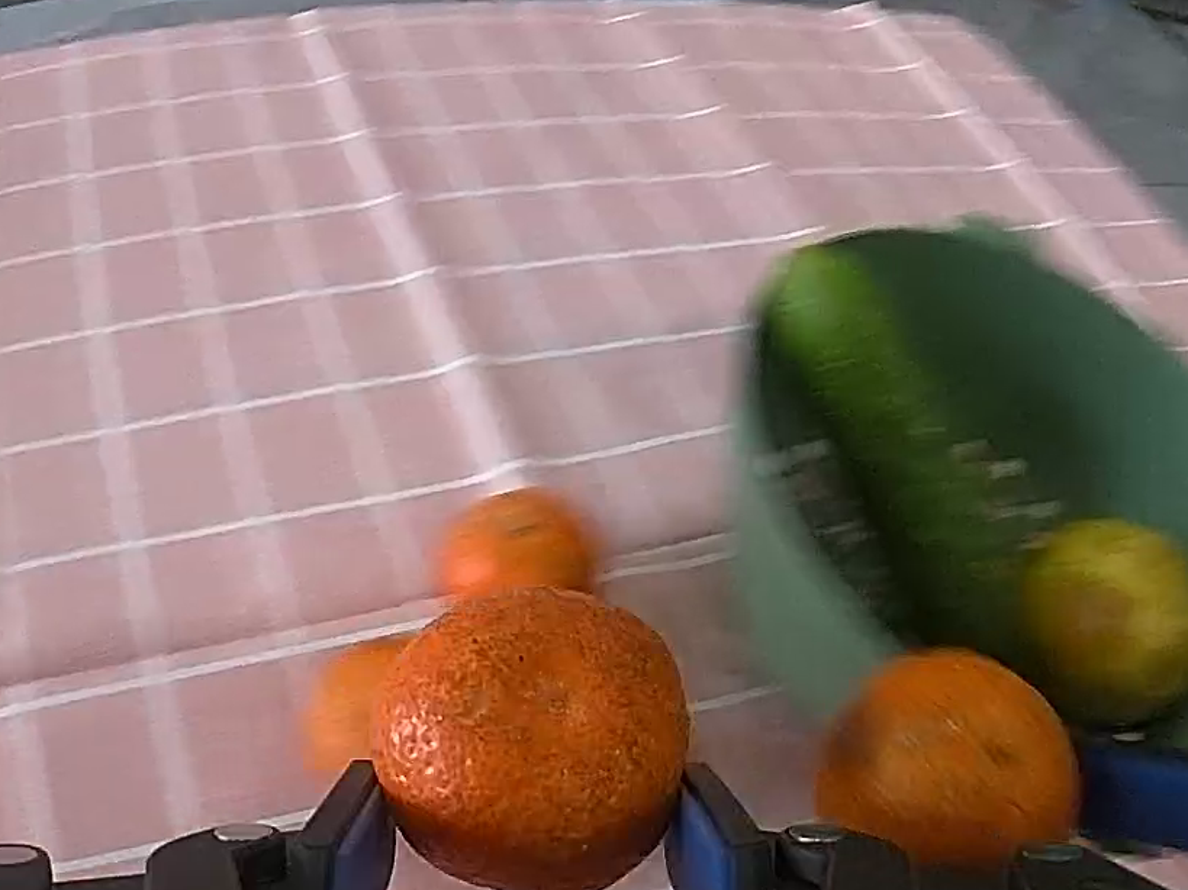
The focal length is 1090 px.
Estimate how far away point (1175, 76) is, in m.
1.747
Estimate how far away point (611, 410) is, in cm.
36.7
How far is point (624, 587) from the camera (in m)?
0.325
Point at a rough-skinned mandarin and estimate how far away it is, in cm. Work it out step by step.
Pixel: (533, 742)
Edge pixels: (372, 724), (688, 762)
Apparent span = √((688 - 372)² + (762 - 724)²) = 318 px
True span ≈ 4.0 cm
Depth = focal length · true span / apparent span = 1090 · 4.0 / 318 = 13.7 cm
